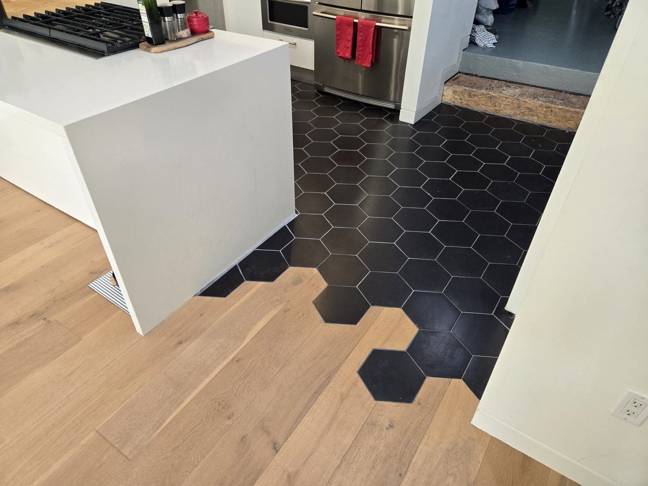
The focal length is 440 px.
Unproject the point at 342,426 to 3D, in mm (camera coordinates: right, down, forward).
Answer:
(62, 619, 1494)

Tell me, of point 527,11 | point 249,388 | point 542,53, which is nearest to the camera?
point 249,388

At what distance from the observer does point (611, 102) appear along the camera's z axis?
0.87 metres

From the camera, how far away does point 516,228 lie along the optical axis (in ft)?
7.82

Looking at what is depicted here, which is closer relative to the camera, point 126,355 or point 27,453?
point 27,453

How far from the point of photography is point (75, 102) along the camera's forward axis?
4.46 feet

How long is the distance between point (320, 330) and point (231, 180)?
2.45 feet

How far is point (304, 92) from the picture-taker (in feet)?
12.7

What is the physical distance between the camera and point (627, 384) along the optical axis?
1122 mm

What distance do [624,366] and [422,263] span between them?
3.63 feet

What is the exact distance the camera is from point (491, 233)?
235 centimetres

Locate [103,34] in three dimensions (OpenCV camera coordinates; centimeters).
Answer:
(-94, -88, 187)

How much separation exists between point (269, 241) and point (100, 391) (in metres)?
1.02

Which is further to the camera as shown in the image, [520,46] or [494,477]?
[520,46]

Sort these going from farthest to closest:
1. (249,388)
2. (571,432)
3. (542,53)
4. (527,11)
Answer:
(527,11) → (542,53) → (249,388) → (571,432)

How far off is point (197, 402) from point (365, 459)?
61 cm

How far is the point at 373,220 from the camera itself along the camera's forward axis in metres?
2.44

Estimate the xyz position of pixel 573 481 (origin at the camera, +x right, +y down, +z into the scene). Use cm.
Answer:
(77, 73, 136)

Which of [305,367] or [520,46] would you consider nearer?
[305,367]

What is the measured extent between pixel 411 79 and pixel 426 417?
245 centimetres

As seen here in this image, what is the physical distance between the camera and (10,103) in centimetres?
134

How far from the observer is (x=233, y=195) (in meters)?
1.96

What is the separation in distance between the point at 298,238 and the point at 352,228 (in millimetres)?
298
